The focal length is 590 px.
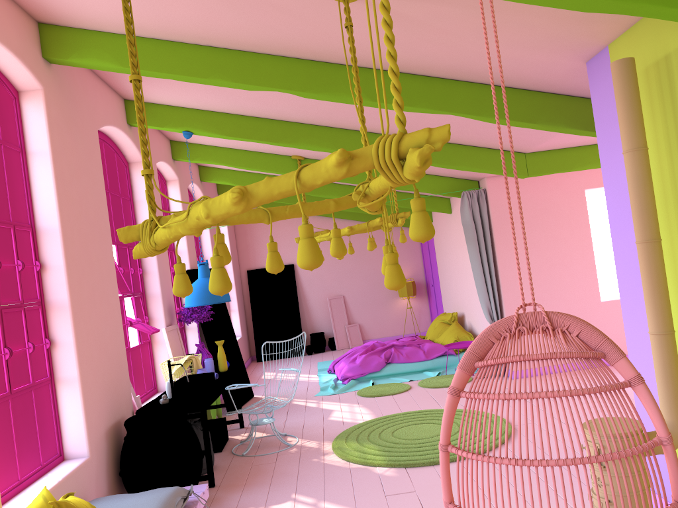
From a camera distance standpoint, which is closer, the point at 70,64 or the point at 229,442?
the point at 70,64

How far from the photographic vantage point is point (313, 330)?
14.4 m

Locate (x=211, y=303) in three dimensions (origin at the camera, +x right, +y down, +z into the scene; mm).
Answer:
(-1402, 468, 6458)

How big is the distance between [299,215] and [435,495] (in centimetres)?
270

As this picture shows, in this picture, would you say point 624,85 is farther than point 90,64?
No

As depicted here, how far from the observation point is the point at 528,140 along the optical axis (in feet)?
20.5

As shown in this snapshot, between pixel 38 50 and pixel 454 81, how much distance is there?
3276mm

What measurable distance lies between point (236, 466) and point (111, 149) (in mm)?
3769

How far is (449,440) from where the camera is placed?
7.14 ft

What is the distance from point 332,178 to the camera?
86.0 inches

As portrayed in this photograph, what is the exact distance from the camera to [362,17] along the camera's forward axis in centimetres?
381

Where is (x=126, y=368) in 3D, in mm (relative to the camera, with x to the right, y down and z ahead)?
(-2015, 1020, 5576)

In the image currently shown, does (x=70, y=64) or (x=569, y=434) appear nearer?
(x=569, y=434)

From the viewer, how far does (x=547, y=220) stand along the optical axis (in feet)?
27.8

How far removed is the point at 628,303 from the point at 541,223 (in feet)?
15.4

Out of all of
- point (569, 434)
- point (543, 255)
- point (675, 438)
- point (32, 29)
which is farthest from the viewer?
point (543, 255)

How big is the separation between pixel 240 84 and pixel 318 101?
1.26 m

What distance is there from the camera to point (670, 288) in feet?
11.3

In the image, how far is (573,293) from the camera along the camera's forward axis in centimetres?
847

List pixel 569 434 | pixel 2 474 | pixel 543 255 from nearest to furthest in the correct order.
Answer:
pixel 569 434 < pixel 2 474 < pixel 543 255

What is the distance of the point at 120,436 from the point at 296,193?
12.8 ft

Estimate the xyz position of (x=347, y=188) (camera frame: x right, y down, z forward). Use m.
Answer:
(0.15, -1.33, 10.74)

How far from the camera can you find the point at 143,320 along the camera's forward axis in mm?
6883
